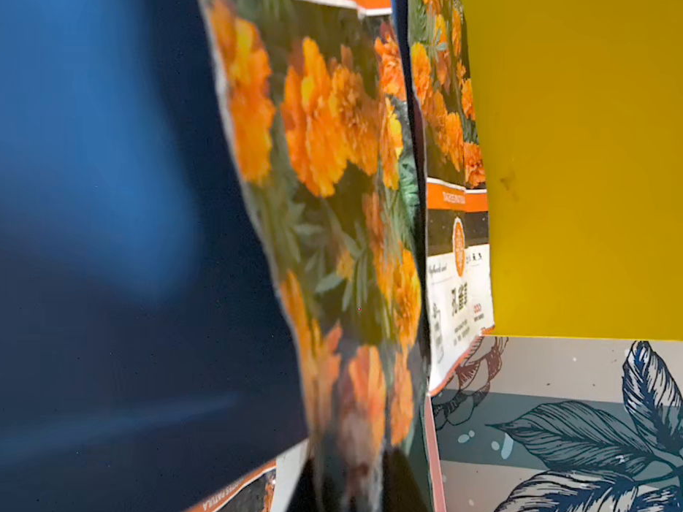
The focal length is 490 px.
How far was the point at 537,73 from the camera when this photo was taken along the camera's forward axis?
0.839 feet

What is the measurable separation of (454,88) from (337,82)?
0.147m

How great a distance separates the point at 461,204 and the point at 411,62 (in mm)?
74

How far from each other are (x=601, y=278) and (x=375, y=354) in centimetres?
17.9

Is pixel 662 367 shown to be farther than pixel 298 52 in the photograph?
Yes

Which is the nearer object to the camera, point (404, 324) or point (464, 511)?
point (404, 324)

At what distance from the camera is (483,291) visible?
25.6 cm

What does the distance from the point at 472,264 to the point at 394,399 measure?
0.134 meters

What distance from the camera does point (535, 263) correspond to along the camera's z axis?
256mm

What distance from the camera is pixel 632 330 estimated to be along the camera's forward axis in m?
0.236

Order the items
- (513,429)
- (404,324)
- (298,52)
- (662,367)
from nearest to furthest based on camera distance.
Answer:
1. (298,52)
2. (404,324)
3. (662,367)
4. (513,429)

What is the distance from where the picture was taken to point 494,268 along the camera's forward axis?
0.266 meters

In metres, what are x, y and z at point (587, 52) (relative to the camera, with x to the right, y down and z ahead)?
(0.130, -0.101, 0.245)

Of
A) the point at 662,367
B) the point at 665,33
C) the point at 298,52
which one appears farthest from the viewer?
the point at 662,367

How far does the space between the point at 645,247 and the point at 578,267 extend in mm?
32

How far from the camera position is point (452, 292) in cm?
20.1

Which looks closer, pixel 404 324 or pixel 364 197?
pixel 364 197

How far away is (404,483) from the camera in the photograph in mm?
87

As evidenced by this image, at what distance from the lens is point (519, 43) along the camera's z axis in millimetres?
260

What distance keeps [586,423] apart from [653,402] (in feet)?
0.262

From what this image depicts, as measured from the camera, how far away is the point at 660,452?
0.586 metres

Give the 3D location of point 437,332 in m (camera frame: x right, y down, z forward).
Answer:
(0.034, 0.024, 0.178)

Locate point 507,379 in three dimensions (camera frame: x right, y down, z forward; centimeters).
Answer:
(22.0, 14.8, 66.4)
